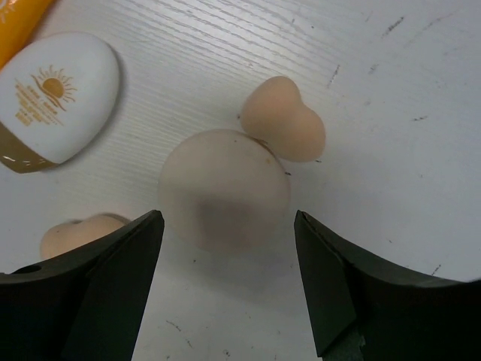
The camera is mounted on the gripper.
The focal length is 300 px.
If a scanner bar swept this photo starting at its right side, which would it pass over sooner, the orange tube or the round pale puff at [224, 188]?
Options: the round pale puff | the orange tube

the round pale puff

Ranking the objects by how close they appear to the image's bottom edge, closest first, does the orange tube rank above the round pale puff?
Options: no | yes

no

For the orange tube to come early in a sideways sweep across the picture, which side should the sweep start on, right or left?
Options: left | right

left

